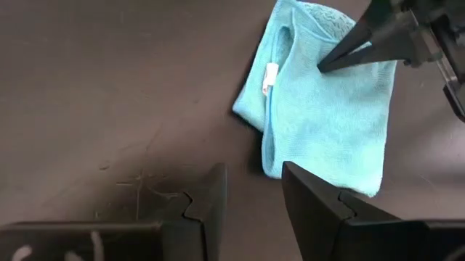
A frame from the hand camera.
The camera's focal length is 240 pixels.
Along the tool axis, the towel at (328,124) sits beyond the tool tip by 0.108 m.
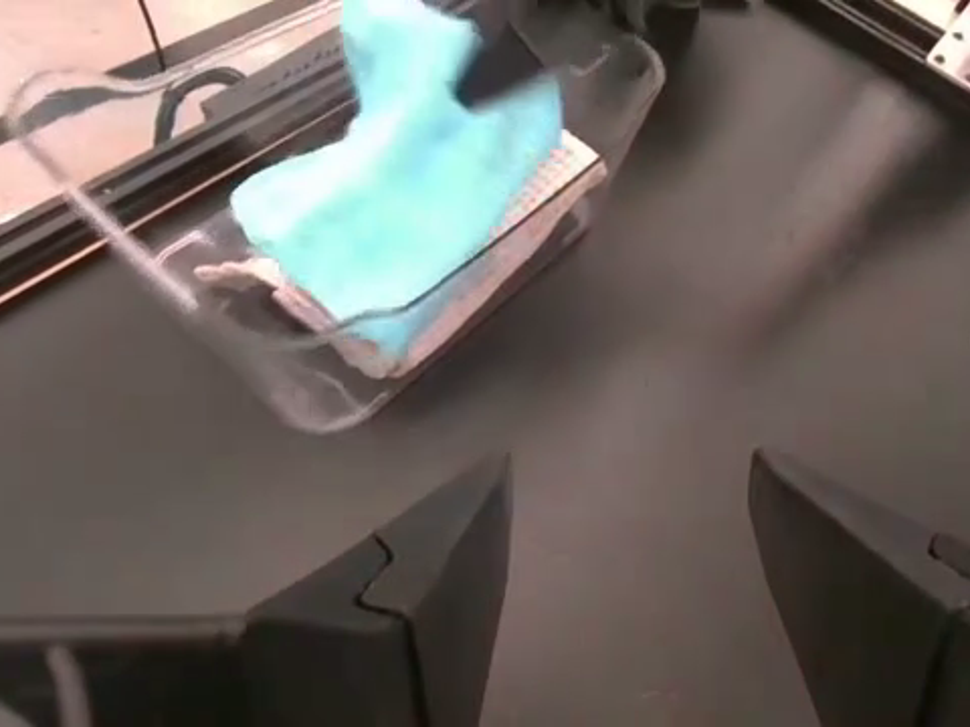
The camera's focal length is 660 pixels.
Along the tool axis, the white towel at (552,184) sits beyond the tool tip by 0.285 m.
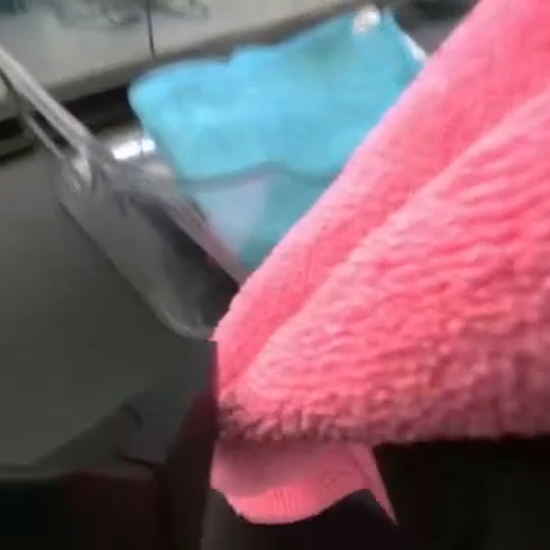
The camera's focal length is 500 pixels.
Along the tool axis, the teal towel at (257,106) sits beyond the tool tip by 0.183 m.
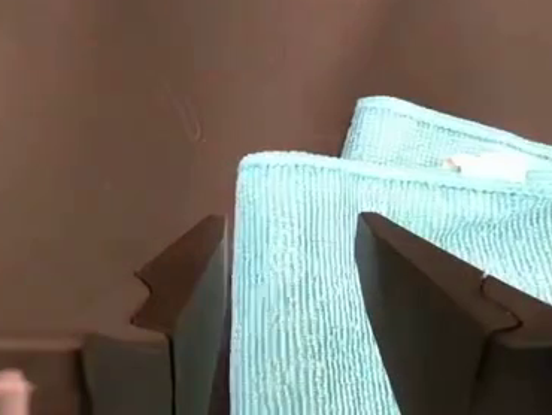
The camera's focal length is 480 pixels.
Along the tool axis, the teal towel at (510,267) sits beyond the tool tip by 0.030 m.
